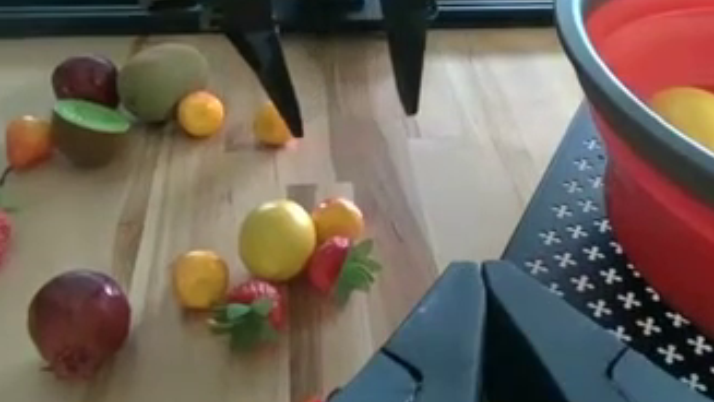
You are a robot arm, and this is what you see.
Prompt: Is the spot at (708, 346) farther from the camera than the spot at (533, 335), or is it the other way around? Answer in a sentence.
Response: The spot at (708, 346) is the more distant one.

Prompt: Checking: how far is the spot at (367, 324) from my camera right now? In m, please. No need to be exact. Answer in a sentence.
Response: It's 0.39 m away.

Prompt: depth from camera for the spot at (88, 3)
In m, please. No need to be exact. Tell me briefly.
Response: Looks like 0.66 m.

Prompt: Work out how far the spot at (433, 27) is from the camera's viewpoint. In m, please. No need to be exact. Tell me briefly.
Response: Roughly 0.66 m.

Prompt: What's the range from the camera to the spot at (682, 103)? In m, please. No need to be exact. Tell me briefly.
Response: 0.23 m, roughly.

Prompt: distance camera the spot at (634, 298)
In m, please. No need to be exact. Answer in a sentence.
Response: It's roughly 0.23 m from the lens.

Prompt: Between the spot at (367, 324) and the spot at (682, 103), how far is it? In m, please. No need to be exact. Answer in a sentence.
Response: It comes to 0.22 m.

